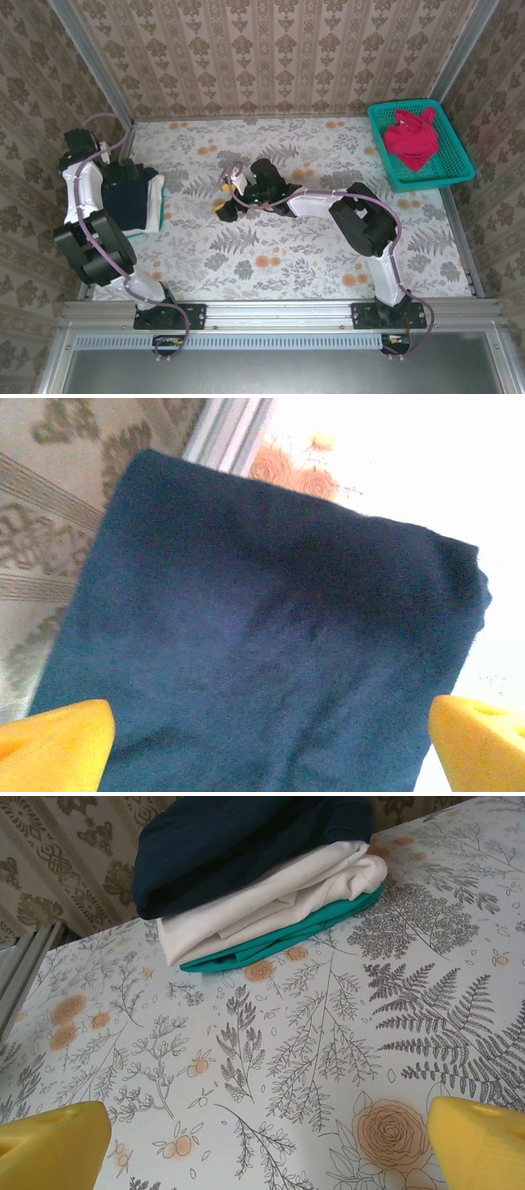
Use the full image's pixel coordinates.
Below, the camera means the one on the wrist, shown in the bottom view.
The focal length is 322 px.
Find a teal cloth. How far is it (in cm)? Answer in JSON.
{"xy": [279, 942], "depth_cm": 31.0}
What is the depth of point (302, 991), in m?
0.270
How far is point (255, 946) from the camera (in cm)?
30.4
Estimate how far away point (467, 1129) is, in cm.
7.7
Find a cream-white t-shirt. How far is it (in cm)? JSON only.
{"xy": [270, 899], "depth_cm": 27.7}
